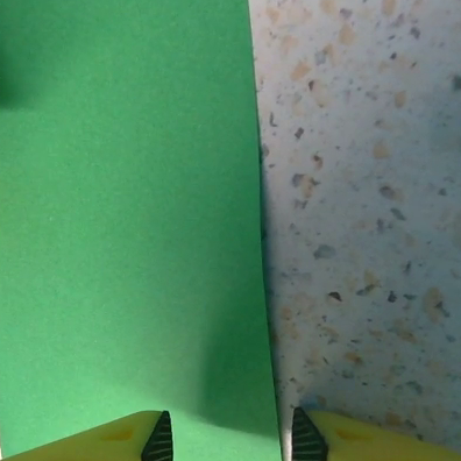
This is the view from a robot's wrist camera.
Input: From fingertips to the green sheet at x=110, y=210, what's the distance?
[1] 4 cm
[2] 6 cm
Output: 2
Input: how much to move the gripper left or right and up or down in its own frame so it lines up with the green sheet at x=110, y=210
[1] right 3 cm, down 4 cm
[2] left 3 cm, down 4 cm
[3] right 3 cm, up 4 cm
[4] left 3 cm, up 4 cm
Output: 4
